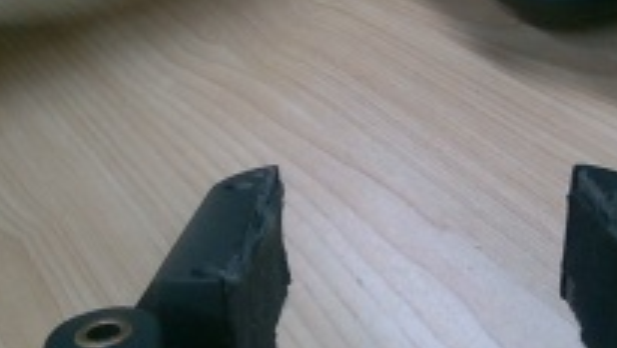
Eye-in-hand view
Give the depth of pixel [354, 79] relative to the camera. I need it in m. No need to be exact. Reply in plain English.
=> Measured from the camera, pixel [354, 79] is 0.28 metres away.
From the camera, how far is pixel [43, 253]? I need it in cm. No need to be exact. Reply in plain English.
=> Pixel [43, 253] has a depth from the camera of 27 centimetres.
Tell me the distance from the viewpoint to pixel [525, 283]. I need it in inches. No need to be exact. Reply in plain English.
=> The range from the camera to pixel [525, 283] is 8 inches.
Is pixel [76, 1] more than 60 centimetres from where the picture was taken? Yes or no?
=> No.
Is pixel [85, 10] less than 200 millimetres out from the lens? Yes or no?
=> No.
